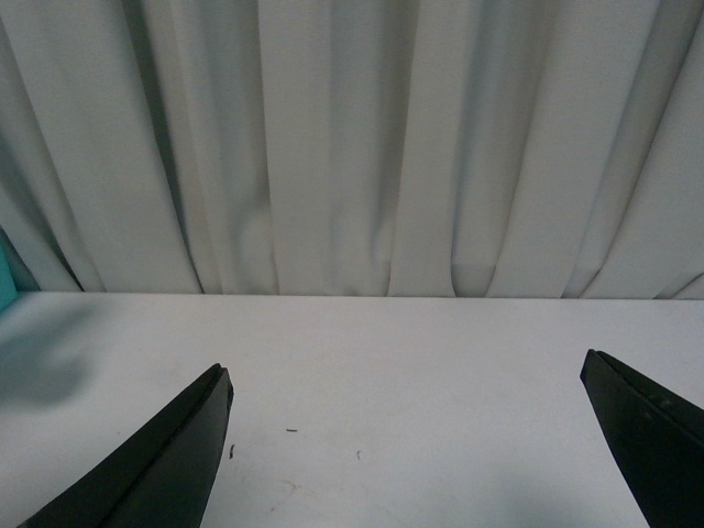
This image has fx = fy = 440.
Question: Pixel (340, 238) from pixel (255, 56), distance? Report lengths in cm.
Answer: 21.3

Question: Kindly provide the distance between pixel (519, 352) and pixel (644, 255). Report lengths in cm.
Answer: 19.7

Question: Let me know the depth of pixel (340, 238). Report lengths in cm.
Answer: 52.5

Question: What's the camera depth reading for pixel (644, 255)? Report lengths in cm.
Answer: 52.0

Question: Of pixel (515, 66) and pixel (131, 284), which has the smaller depth?
Answer: pixel (515, 66)

Question: What is the distance between the camera and pixel (519, 352)? Report lengths in cm.
Answer: 49.3

Question: Estimate the camera's range to pixel (301, 490). Report lengths in cm.
Answer: 35.3

Question: Work out how far pixel (255, 56) is from the camera's viewpoint. Report lengths in cm.
Answer: 41.7

